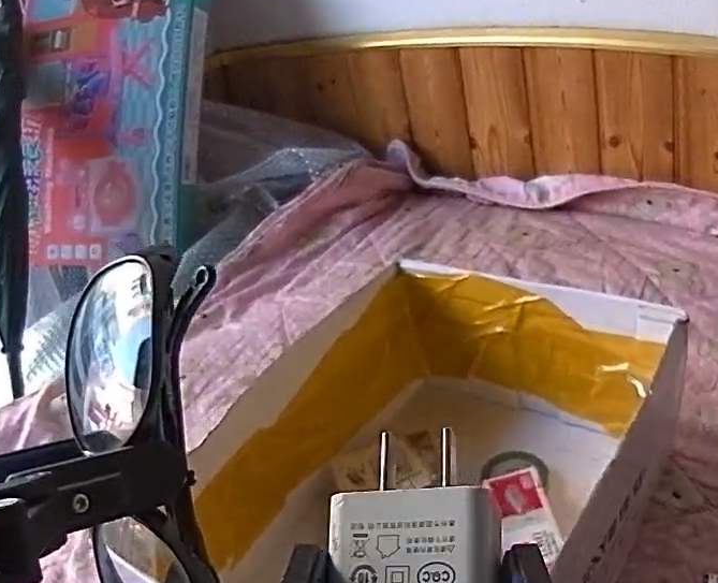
<question>Distance of the spot at pixel [214, 92] relative to the spot at pixel [536, 468] (centimeters)? Roughly is fine. Spell it out.</question>
<answer>Eighty-nine centimetres</answer>
<question>Which lies at a shorter distance from the camera: the spot at pixel [621, 396] or the spot at pixel [618, 30]?</question>
<answer>The spot at pixel [621, 396]</answer>
<question>Tell me how far into the scene the spot at pixel [396, 12] sits, measured from the camera. Answer in centimeters. Roughly is fine. Spell it out.</question>
<answer>Eighty-three centimetres</answer>
<question>Find the real distance, not the image one, between the spot at pixel [414, 16] and the spot at pixel [618, 30]. Answer in centimeters. Roughly is fine. Spell it out.</question>
<answer>Twenty-eight centimetres</answer>
<question>Between the spot at pixel [536, 468] and the spot at pixel [414, 16], what's closest to the camera?</question>
<answer>The spot at pixel [536, 468]</answer>
<question>What distance is the spot at pixel [175, 321] from the camera at (centimeters)? Roughly is fine. Spell it out.</question>
<answer>Nineteen centimetres</answer>
<question>Tell me the distance from the viewpoint to the spot at pixel [214, 92]. Answer in centimeters. Roughly is fine. Spell it out.</question>
<answer>One hundred ten centimetres</answer>
